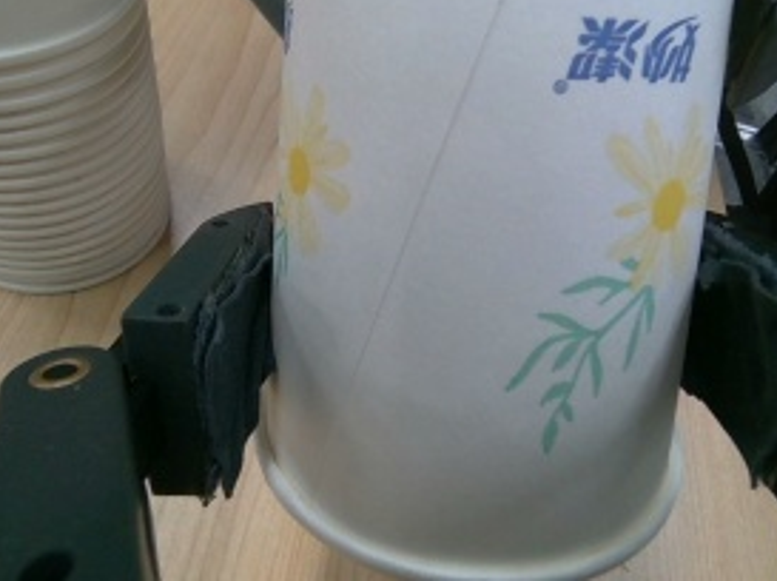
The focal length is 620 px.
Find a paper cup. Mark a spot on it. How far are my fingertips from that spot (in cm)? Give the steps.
Where the fingertips would meet: at (462, 274), depth ≈ 11.2 cm
Paper cup: at (510, 24), depth ≈ 6.1 cm
Ahead = object depth − fingertip depth = 6.1 − 11.2 = -5.1 cm
Right of the fingertips ≈ 0.0 cm
Down from the fingertips ≈ -2.8 cm
Distance = √(ahead² + right² + down²) = √((-5.1)² + 0.0² + (-2.8)²) = 5.8 cm
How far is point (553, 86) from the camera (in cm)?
6.2
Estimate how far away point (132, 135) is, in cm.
17.0
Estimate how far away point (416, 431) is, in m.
0.073
